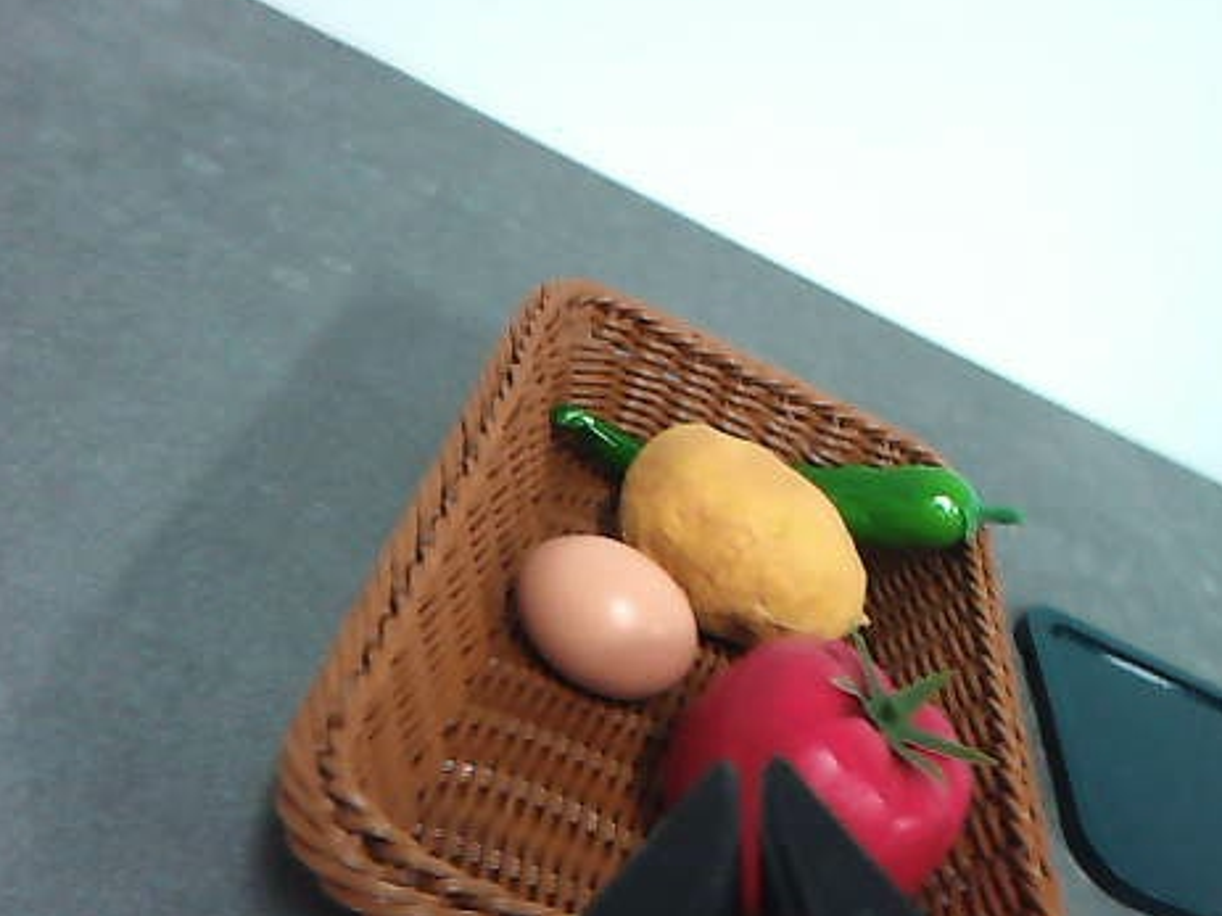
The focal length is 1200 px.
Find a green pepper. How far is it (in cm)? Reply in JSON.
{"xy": [893, 505], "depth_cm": 44.7}
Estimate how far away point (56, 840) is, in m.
0.268
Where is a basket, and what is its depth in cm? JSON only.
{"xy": [463, 795], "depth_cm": 32.1}
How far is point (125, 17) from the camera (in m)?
0.585
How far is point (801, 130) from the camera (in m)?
0.720
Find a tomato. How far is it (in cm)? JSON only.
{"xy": [811, 703], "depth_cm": 30.4}
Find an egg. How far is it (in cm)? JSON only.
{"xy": [605, 613], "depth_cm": 34.8}
